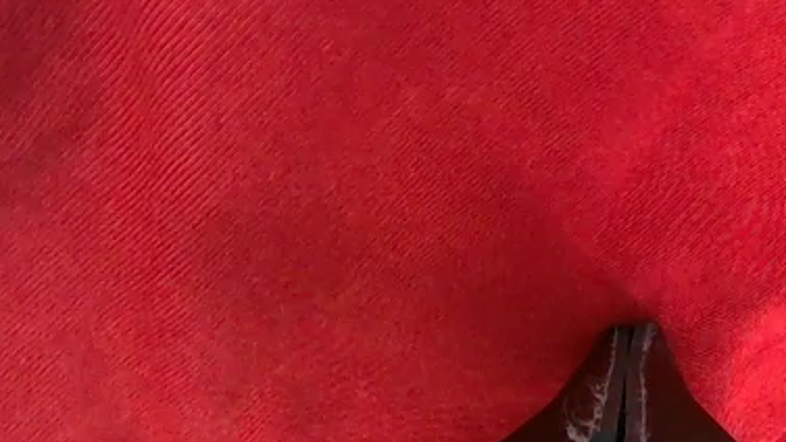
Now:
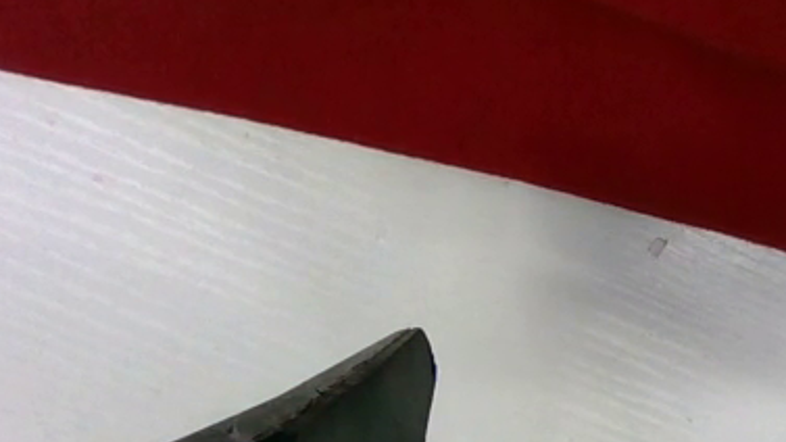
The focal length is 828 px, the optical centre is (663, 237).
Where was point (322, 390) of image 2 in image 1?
on the gripper
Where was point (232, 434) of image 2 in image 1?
on the gripper
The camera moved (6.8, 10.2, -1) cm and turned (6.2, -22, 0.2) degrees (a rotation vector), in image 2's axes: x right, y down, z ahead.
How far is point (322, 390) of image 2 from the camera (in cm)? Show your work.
In image 1: it moves with the camera, so can't triangulate
Estimated depth ≈ 11.1 cm
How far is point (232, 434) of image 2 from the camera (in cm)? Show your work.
In image 1: it moves with the camera, so can't triangulate
Estimated depth ≈ 9.5 cm
